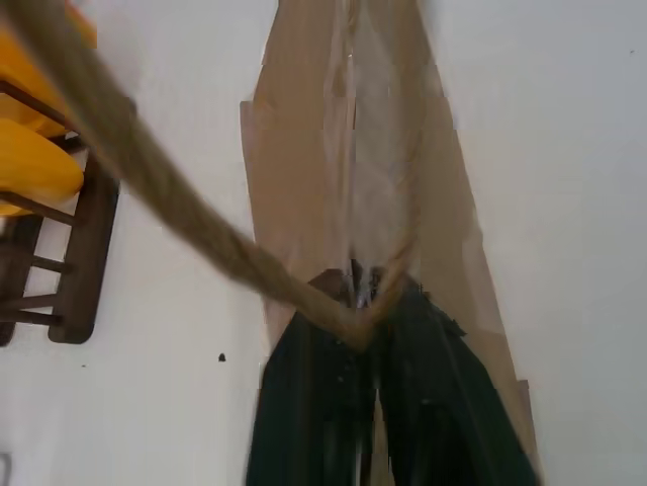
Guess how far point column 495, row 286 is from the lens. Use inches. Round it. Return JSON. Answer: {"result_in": 7}
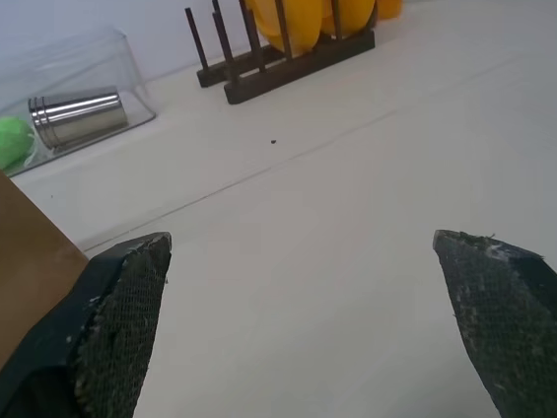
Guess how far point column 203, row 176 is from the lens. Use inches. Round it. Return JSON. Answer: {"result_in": 12}
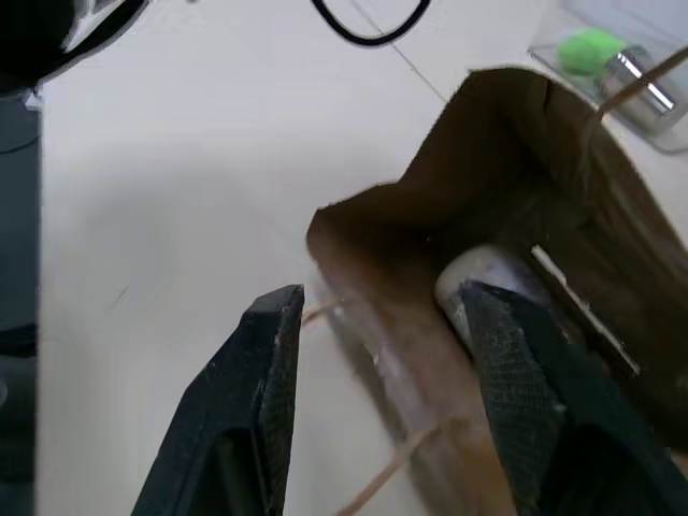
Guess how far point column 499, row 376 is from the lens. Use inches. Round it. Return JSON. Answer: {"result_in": 3}
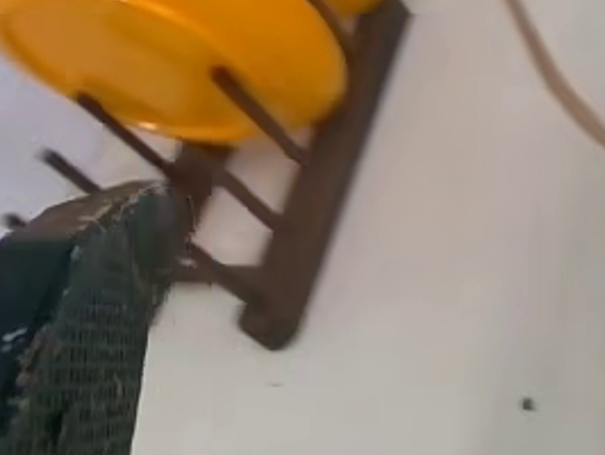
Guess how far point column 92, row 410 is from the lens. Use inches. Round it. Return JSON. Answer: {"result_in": 3}
